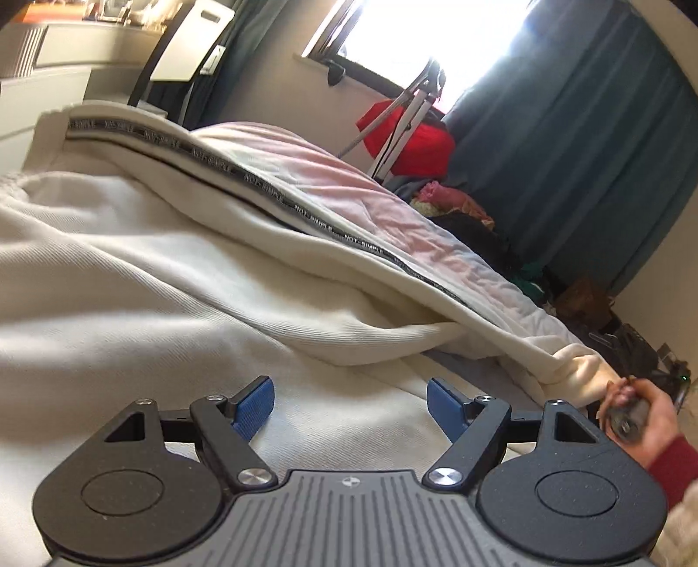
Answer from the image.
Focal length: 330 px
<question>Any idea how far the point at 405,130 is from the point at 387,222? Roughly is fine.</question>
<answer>0.7 metres</answer>
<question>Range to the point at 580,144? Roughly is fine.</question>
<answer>1.2 metres</answer>
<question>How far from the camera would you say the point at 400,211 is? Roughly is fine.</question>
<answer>0.5 metres</answer>
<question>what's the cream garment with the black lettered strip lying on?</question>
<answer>on the bed</answer>
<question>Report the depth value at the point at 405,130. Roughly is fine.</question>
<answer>1.0 metres</answer>
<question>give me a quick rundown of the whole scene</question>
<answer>It's a bedroom seen from a gripper with blue tips, facing a bed with a cream garment spread over it. Behind are a bright window with dark blue-green curtains, a red item near a grey-and-black stand-like frame, and a white desk and chair on the left. At the right edge, a person's hand in a dark red sleeve is holding a dark device by the fabric.</answer>
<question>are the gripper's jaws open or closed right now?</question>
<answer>The jaws are open, with a wide gap between the two blue tips.</answer>
